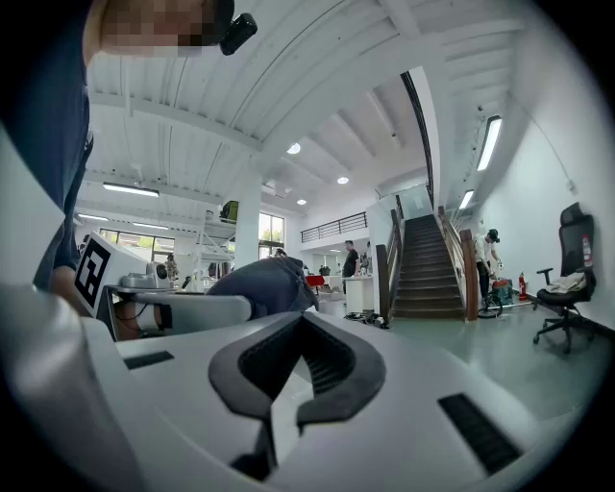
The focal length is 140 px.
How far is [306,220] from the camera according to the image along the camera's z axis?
31.616 feet

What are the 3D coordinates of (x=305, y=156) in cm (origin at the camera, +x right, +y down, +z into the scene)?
(-9.9, -378.1, 584.6)

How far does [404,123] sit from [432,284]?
578.3 centimetres

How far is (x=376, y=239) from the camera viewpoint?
8.309 feet

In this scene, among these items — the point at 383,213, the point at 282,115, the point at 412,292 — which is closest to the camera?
the point at 282,115

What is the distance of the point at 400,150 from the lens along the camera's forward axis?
210.97 inches

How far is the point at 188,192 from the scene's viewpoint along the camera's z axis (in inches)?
99.90

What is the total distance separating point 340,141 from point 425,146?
11.515 feet

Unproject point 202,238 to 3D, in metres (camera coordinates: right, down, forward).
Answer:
(-1.331, -0.043, 1.611)

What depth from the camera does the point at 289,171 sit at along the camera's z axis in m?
6.575

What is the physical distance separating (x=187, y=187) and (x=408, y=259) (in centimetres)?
535.9

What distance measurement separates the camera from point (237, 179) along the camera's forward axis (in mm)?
2202

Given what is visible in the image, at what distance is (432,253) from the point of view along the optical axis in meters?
2.907

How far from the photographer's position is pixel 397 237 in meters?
3.823

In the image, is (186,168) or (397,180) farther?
(397,180)

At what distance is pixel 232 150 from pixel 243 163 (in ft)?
1.070

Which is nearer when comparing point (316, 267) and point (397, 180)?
point (397, 180)

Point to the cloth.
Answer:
(265,285)
